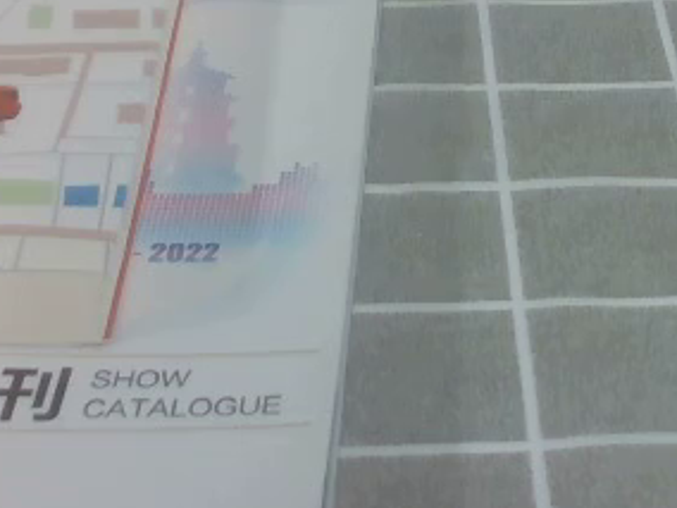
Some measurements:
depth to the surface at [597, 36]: 356mm
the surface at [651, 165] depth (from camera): 318mm
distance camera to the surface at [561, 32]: 358mm
